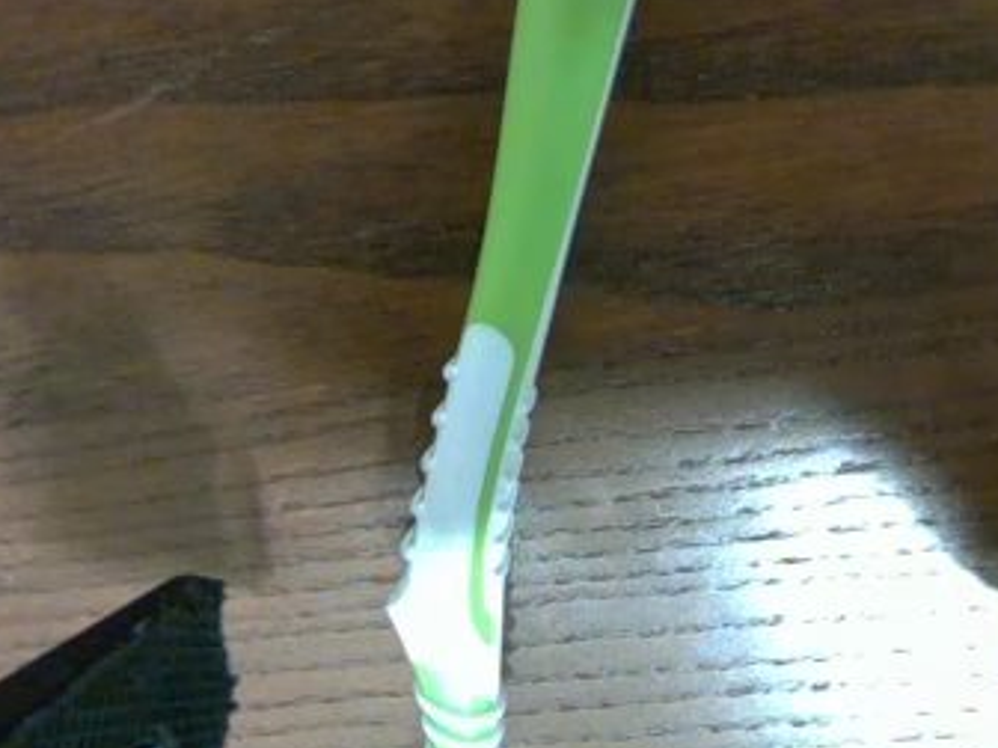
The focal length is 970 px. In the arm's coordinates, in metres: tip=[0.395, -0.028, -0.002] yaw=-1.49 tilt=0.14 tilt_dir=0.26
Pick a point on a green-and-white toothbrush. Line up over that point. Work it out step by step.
Green-and-white toothbrush: at (461, 601)
Spot straight below the gripper: (604, 576)
Offset right in the image ≈ -0.013 m
Offset up in the image ≈ 0.004 m
Image right, in the arm's axes = (cos(yaw), sin(yaw)) = (cos(-1.49), sin(-1.49)) = (0.081, -0.997)
Image up, in the arm's axes = (-sin(yaw), cos(yaw)) = (0.997, 0.081)
Move = offset right × image right + offset up × image up = -0.013 × (0.081, -0.997) + 0.004 × (0.997, 0.081) = (0.003, 0.013) m
New position = tip + move = (0.395, -0.028) + (0.003, 0.013) = (0.398, -0.015) m
Length of the move = √(0.003² + 0.013²) = 0.013 m
Lined up before the move (within 0.02 m)? 0.013 < 0.02, so yes
